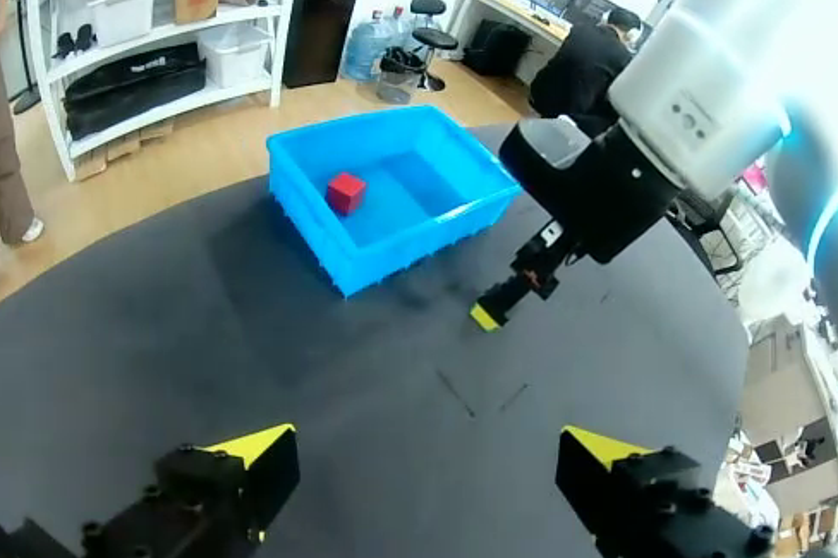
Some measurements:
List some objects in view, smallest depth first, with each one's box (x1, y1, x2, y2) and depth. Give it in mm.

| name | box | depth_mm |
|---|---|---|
| red cube | [326, 173, 366, 215] | 341 |
| blue plastic bin | [266, 106, 520, 297] | 433 |
| white plastic box | [197, 24, 271, 88] | 1150 |
| cardboard box | [137, 118, 173, 144] | 1152 |
| white metal shelf | [69, 76, 271, 160] | 1233 |
| black office chair | [668, 189, 742, 276] | 1493 |
| blue water jug | [343, 10, 390, 81] | 1658 |
| black bag | [462, 21, 531, 76] | 2254 |

